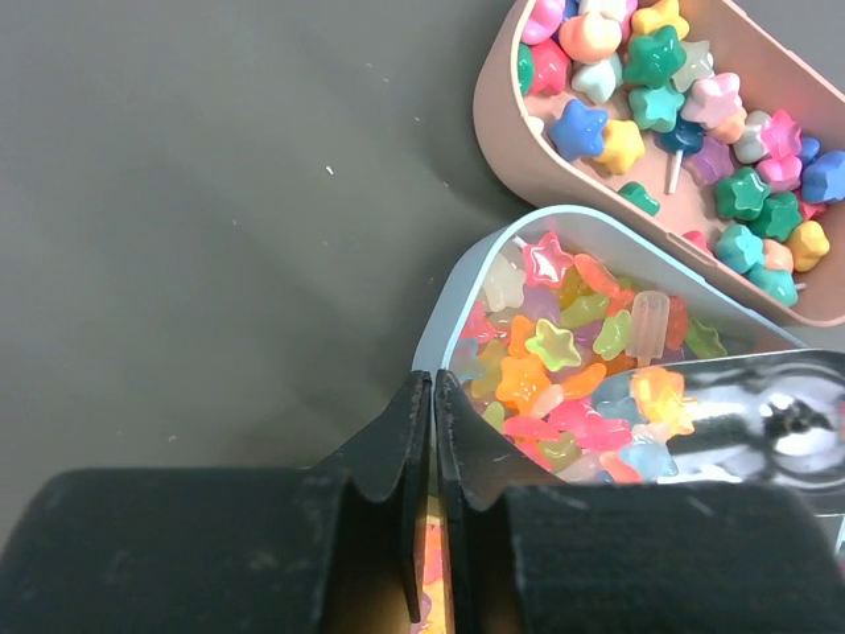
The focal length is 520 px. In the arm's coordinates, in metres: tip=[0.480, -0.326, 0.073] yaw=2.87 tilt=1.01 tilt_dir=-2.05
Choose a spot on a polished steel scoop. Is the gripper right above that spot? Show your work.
Polished steel scoop: at (779, 408)
Spot straight below the gripper: (394, 381)
Offset right in the picture ≈ 0.138 m
Offset up in the picture ≈ -0.010 m
Picture right, in the arm's axes = (cos(yaw), sin(yaw)) = (cos(2.87), sin(2.87)) = (-0.963, 0.268)
Picture up, in the arm's axes = (-sin(yaw), cos(yaw)) = (-0.268, -0.963)
Move = offset right × picture right + offset up × picture up = 0.138 × (-0.963, 0.268) + (-0.010) × (-0.268, -0.963) = (-0.130, 0.047) m
New position = tip + move = (0.480, -0.326) + (-0.130, 0.047) = (0.350, -0.279) m
Length of the move = √((-0.130)² + 0.047²) = 0.138 m
Lined up (within 0.02 m)? 0.138 ≥ 0.02, so no
